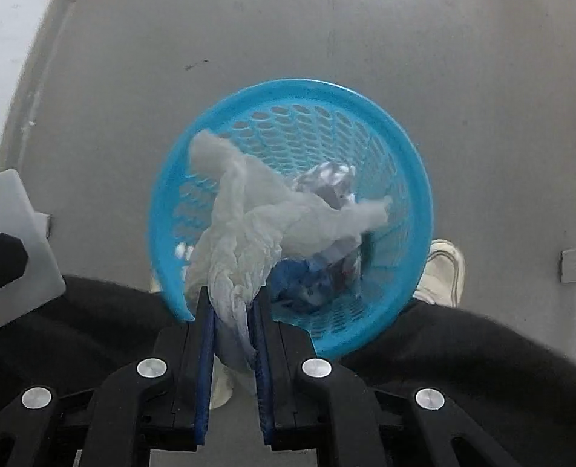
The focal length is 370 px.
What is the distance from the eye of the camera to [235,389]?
0.547 m

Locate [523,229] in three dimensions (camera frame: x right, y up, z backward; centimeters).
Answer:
(36.8, 0.0, -49.2)

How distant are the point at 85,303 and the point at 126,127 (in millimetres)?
430

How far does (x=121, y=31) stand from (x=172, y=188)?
1.938 feet

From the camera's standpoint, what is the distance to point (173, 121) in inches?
24.84

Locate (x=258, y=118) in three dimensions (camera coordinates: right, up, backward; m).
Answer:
(-0.030, 0.122, -0.378)

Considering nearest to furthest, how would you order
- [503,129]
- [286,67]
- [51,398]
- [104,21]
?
[51,398] < [503,129] < [286,67] < [104,21]

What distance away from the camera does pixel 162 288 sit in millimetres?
337

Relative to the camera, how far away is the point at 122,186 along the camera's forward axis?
634mm

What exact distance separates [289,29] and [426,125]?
30.3 centimetres

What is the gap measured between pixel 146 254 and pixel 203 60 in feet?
1.236

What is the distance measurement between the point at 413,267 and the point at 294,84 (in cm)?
19.8

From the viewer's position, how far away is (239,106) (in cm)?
35.7

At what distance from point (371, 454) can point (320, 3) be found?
724mm

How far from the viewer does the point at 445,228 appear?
1.703 ft

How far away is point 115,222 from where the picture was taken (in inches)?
24.67

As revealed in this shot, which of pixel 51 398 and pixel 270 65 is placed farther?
pixel 270 65

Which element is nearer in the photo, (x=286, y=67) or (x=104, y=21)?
(x=286, y=67)

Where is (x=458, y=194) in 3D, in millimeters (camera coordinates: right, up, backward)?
(260, 55, -521)

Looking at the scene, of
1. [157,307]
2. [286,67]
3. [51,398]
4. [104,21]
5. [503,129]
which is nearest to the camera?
[51,398]

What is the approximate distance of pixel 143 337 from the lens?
1.230ft

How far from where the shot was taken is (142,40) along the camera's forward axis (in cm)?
67.6

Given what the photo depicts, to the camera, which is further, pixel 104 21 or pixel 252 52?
pixel 104 21
